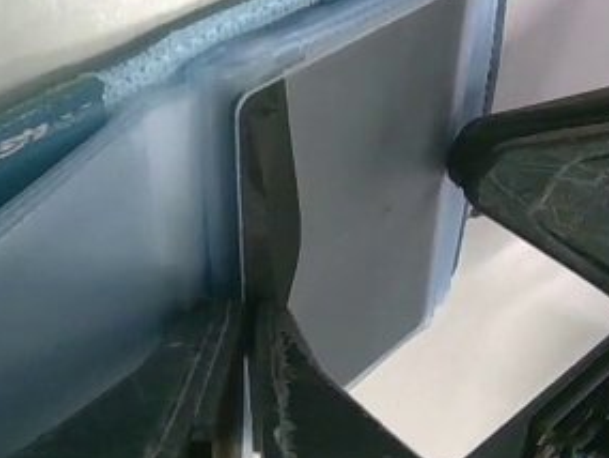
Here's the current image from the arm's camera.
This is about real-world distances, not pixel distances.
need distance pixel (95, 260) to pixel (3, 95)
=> It comes to 2.5 centimetres.
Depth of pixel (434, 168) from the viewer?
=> It's roughly 17.6 centimetres from the lens.
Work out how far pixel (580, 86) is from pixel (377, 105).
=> ~11.0 centimetres
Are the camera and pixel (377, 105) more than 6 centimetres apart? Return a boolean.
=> true
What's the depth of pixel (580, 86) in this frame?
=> Estimated at 23.3 centimetres.
